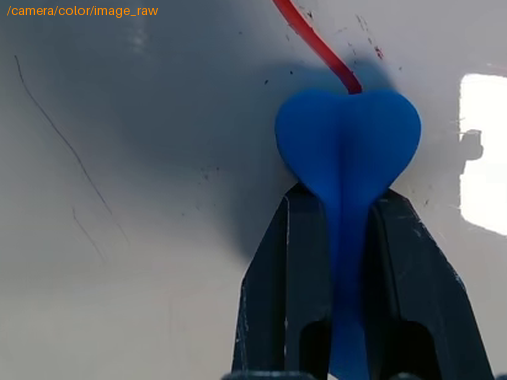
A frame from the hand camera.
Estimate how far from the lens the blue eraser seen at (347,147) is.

10.8 cm

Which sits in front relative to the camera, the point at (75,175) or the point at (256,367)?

the point at (256,367)

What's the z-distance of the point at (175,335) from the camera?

16.8 cm

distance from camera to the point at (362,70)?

13.5 cm

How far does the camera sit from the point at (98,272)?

15.5 cm

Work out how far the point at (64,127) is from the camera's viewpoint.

13.5 cm

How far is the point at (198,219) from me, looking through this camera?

15.3 cm

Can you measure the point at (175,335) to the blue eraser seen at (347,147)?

9.6 cm

